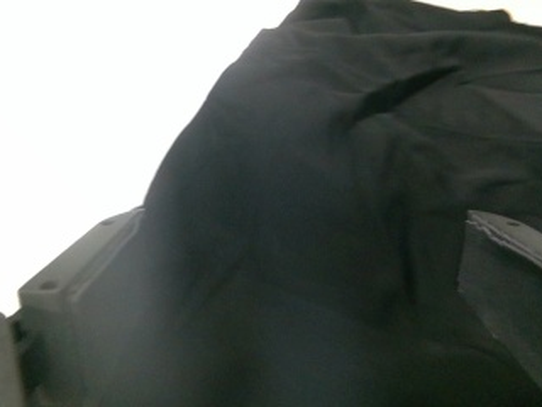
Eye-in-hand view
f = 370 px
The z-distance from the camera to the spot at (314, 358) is 5.1 in.
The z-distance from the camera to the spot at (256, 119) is 7.5 in.
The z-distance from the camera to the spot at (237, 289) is 6.0 in.
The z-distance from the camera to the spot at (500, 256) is 3.1 in.
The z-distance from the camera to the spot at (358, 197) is 6.7 in.
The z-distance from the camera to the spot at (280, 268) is 6.3 in.
